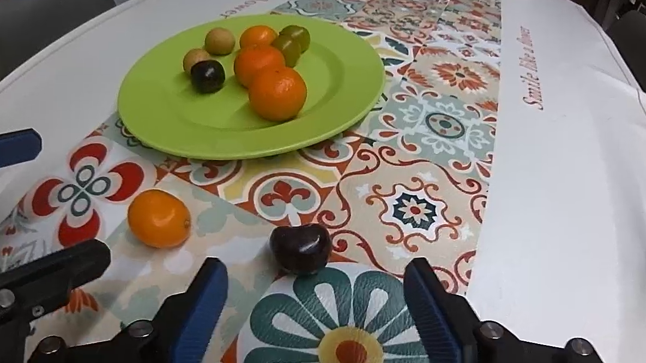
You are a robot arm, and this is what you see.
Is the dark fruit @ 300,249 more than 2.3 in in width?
nope
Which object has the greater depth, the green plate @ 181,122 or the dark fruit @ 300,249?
green plate
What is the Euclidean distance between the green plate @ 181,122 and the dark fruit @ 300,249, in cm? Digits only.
13.5
